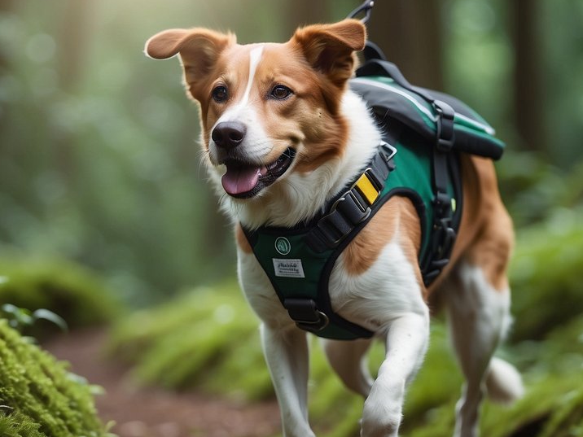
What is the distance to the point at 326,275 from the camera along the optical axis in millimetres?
3810

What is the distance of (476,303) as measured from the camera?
15.8ft

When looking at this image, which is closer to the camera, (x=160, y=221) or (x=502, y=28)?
(x=160, y=221)

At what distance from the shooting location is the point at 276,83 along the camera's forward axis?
3961 millimetres

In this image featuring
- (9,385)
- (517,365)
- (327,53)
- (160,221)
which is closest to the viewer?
(9,385)

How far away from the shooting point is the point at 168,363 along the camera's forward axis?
961cm

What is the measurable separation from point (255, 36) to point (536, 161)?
421 inches

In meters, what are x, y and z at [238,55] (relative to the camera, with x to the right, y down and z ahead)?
(-0.25, -0.77, 4.09)

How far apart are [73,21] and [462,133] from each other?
17.1 metres

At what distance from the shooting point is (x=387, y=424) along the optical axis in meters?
3.53

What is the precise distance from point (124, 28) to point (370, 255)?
23.4 m

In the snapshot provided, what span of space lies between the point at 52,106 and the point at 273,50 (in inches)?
396

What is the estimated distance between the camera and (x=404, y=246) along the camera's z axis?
13.2 ft

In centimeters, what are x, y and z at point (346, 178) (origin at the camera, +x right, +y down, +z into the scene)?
(25, -18, 396)

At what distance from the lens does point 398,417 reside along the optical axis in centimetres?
358

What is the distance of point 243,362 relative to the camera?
28.5ft

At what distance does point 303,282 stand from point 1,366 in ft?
4.32

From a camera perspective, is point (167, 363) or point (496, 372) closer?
point (496, 372)

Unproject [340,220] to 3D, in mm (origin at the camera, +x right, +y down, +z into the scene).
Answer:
(218, 7, 3844)

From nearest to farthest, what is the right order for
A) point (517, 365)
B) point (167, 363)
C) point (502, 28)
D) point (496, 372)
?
point (496, 372)
point (517, 365)
point (167, 363)
point (502, 28)

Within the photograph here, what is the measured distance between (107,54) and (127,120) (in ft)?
30.8

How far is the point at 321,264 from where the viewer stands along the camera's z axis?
3812 millimetres

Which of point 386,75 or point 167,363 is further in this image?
point 167,363
